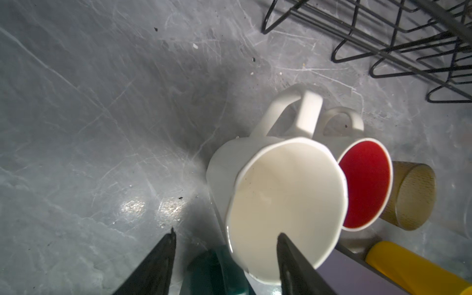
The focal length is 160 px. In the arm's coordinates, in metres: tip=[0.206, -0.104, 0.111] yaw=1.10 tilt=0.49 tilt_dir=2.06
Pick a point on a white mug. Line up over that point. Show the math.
White mug: pixel (361, 155)
Going straight down, the gripper lands at: (198, 189)
Offset right in the image: about 0.167 m
Offset up in the image: about 0.039 m
Image right, in the arm's axes = (cos(yaw), sin(yaw)) = (cos(1.10), sin(1.10)) = (0.454, 0.891)
Image up, in the arm's axes = (-sin(yaw), cos(yaw)) = (-0.891, 0.454)
Move = offset right * image right + offset up * image up = 0.167 * (0.454, 0.891) + 0.039 * (-0.891, 0.454) = (0.041, 0.167) m
Goal = tip + move = (0.206, -0.104) + (0.041, 0.167) = (0.247, 0.063) m
Distance to move = sqrt(0.041^2 + 0.167^2) = 0.172 m
Lined up before the move (within 0.02 m)? 0.172 >= 0.02, so no
